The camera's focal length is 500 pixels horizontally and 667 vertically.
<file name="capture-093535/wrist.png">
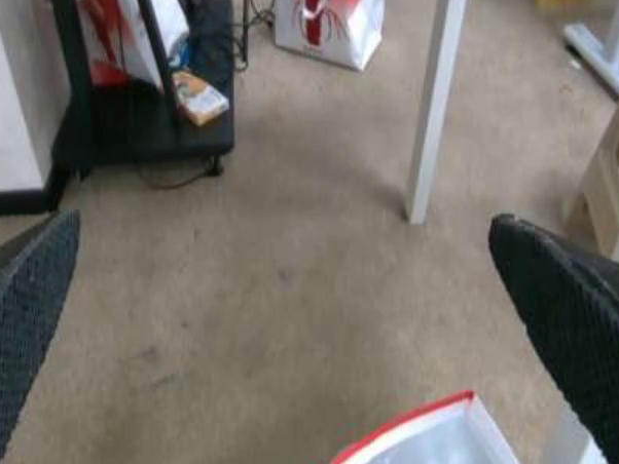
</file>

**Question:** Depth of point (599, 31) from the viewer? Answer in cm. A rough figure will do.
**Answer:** Around 169 centimetres.

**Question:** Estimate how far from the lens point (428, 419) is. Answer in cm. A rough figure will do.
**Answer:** Around 46 centimetres.

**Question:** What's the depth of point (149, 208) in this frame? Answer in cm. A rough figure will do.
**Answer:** Around 108 centimetres.

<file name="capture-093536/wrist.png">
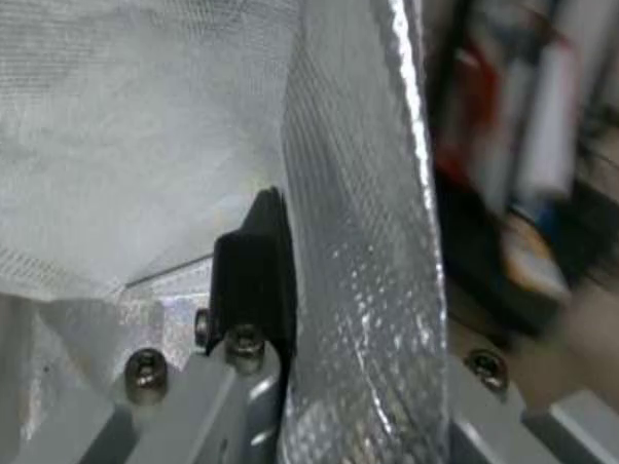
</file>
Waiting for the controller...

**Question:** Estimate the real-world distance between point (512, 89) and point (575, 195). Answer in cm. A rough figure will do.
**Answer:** Around 35 centimetres.

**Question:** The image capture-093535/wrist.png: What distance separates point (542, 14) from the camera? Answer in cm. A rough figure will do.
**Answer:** Around 175 centimetres.

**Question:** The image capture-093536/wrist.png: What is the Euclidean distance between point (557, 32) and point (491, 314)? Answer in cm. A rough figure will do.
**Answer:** Around 40 centimetres.

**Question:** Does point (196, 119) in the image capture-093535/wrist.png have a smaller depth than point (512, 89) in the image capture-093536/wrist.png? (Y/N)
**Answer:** N.

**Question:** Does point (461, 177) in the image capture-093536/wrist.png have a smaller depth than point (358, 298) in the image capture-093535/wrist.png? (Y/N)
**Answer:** N.

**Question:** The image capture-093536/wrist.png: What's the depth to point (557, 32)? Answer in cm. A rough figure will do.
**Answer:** Around 93 centimetres.

